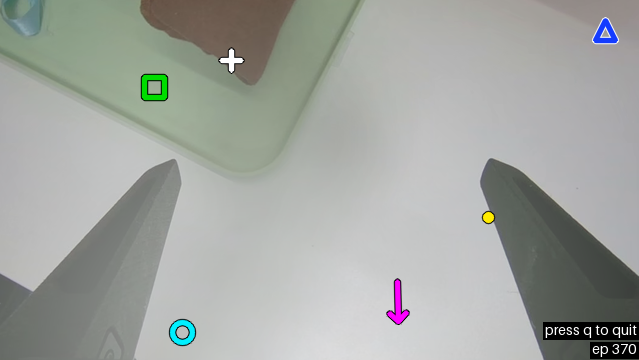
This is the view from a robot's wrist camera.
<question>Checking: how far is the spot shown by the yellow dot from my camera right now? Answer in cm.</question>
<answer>29.7 cm.</answer>
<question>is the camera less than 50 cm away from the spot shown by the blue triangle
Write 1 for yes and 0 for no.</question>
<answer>1</answer>
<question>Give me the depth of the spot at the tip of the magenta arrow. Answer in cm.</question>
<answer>28.5 cm.</answer>
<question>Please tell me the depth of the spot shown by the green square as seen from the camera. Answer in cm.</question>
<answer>29.4 cm.</answer>
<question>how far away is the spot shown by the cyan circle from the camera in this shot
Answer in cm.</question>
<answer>27.6 cm.</answer>
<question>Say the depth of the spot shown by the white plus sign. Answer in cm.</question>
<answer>26.0 cm.</answer>
